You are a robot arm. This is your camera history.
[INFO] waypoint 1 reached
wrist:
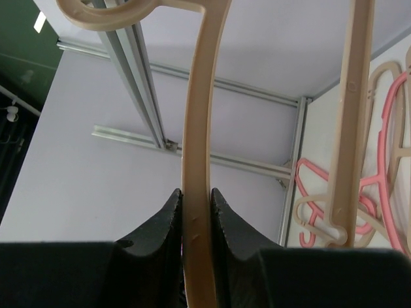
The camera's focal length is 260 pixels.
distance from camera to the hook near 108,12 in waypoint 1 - 14.2 cm
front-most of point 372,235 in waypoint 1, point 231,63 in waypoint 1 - Point 372,235 in waypoint 1
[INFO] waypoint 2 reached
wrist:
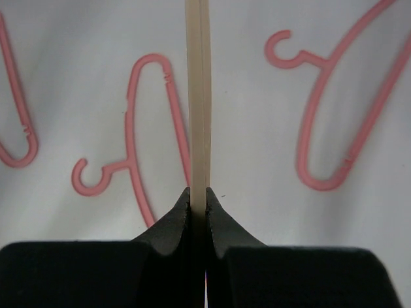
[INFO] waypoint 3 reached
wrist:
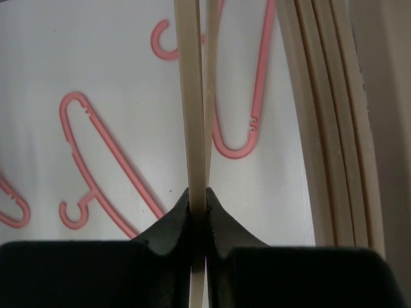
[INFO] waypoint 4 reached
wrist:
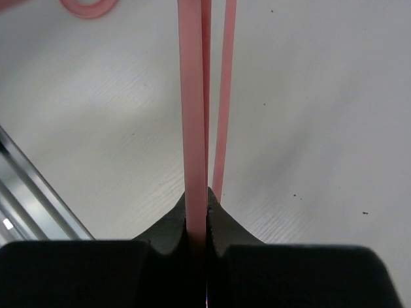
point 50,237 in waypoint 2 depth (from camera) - 45.5 cm
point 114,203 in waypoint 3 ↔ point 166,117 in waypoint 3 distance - 21.9 cm
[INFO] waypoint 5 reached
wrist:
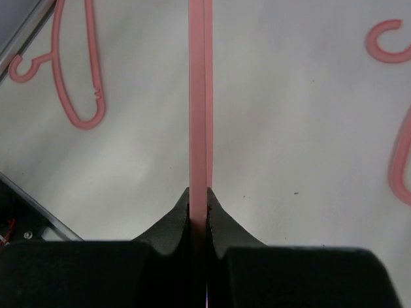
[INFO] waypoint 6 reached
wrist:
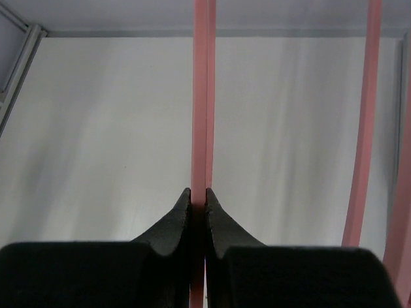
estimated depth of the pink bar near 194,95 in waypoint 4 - 7.6 cm
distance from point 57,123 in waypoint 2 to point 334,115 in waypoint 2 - 52.1 cm
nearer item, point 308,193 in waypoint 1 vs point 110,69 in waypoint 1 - Point 308,193 in waypoint 1
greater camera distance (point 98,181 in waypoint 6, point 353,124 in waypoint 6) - Point 98,181 in waypoint 6
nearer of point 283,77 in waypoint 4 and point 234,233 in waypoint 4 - Point 234,233 in waypoint 4
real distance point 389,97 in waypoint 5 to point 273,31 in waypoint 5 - 22.3 cm
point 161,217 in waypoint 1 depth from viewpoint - 9.7 cm
